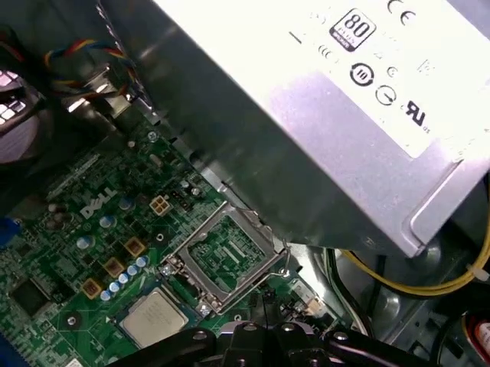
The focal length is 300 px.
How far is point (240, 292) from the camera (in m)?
0.204
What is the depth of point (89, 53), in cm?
16.1
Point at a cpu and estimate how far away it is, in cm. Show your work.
Position in the image: (155, 318)
Edges: (131, 338), (174, 302)
Size in pixels = sqrt((174 - 131)^2 + (338 - 302)^2) = 56 px
Physical size: about 3.4 cm
Distance from the camera = focal length * physical size / size in pixels = 300 * 3.4 / 56 = 18.2 cm
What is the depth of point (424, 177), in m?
0.076
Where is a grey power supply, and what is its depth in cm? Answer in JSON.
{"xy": [321, 115], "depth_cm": 7.6}
